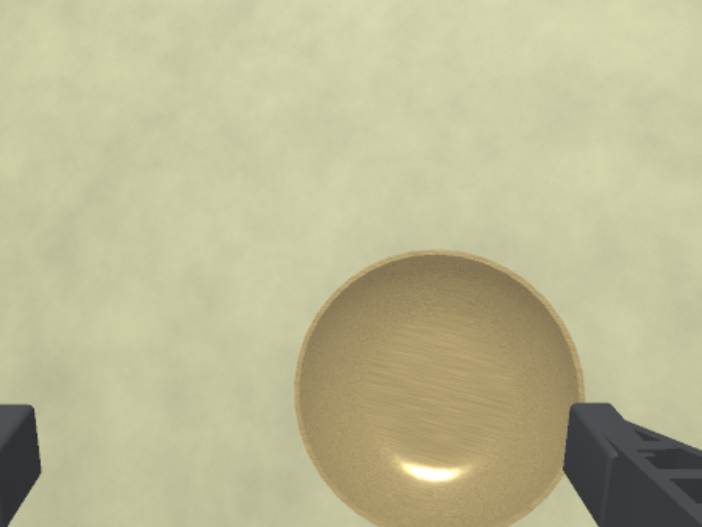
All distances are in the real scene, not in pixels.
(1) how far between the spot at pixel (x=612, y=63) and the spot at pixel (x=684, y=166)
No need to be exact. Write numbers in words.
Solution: eight centimetres
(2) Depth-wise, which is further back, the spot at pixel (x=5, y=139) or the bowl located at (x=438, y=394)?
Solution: the spot at pixel (x=5, y=139)
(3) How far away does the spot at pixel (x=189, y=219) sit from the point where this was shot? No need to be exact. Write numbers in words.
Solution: forty-eight centimetres
